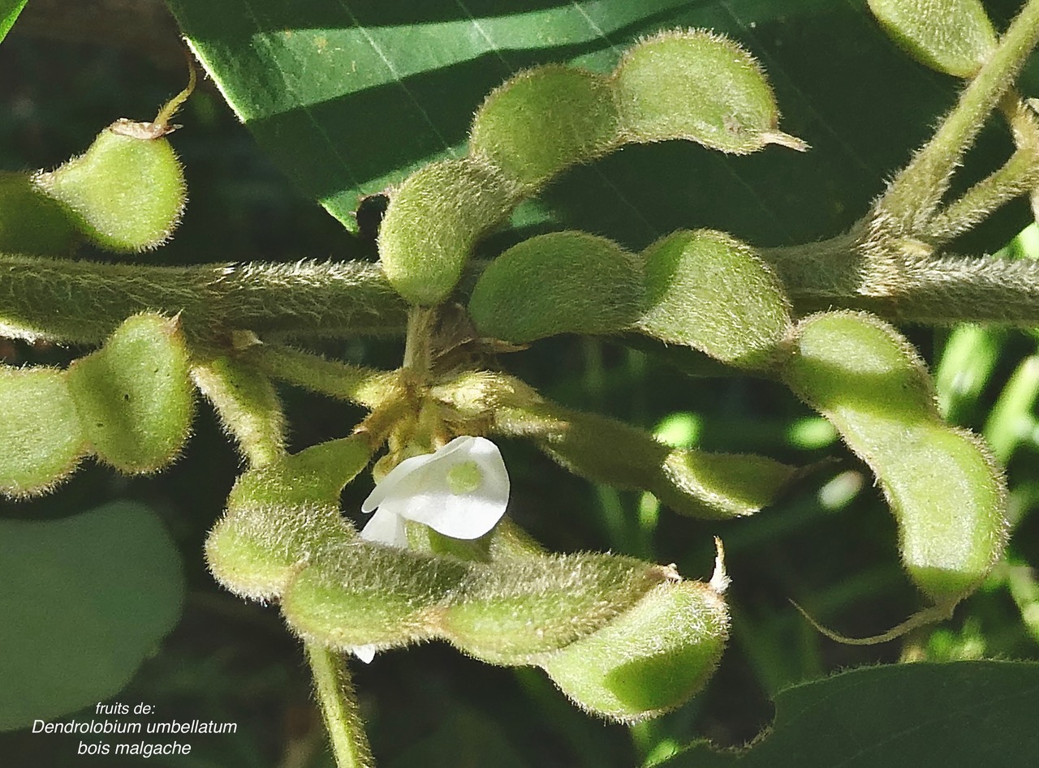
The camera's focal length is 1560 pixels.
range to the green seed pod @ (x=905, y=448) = 0.10 m.
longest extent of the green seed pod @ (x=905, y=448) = 0.02 m.
